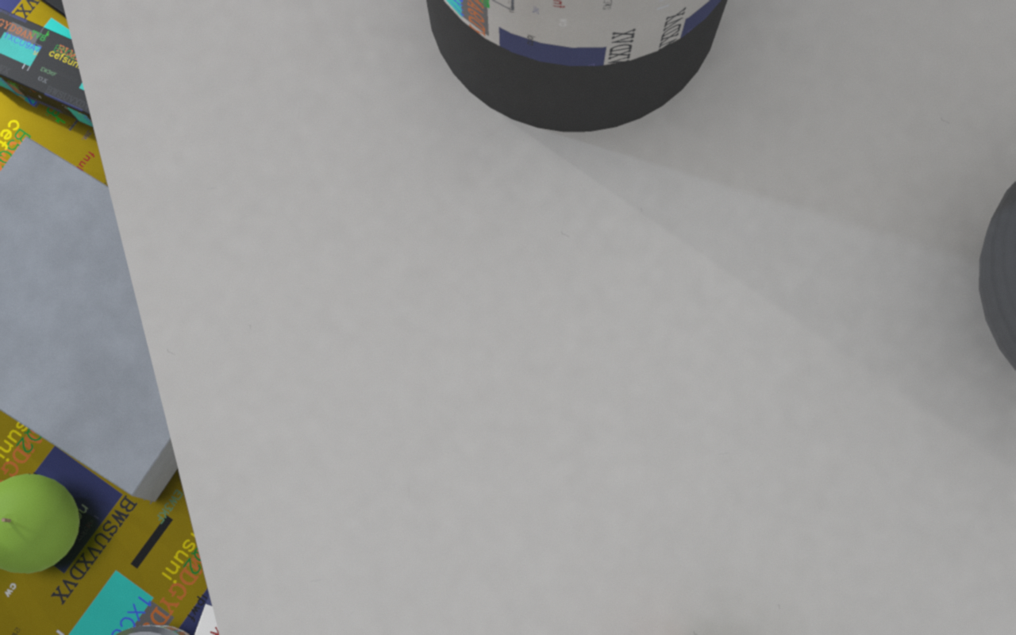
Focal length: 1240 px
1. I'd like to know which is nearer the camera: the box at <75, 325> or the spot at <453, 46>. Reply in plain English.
The spot at <453, 46> is closest.
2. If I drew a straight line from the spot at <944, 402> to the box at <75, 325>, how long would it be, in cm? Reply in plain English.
Looks like 71.9 cm.
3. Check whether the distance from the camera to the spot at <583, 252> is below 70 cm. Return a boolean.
true
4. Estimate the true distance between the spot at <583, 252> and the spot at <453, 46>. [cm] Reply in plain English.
Approximately 5.9 cm.
